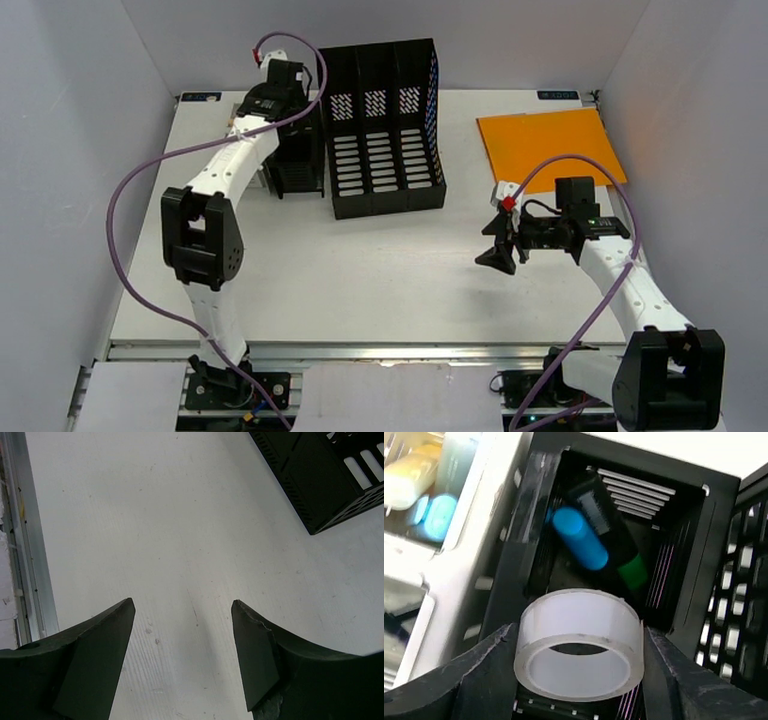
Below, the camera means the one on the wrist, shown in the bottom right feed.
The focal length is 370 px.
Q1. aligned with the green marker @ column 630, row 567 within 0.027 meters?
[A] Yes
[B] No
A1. [B] No

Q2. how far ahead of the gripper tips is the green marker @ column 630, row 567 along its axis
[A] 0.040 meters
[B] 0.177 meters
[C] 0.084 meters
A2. [C] 0.084 meters

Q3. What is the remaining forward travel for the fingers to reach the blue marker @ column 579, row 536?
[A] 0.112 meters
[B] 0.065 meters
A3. [B] 0.065 meters

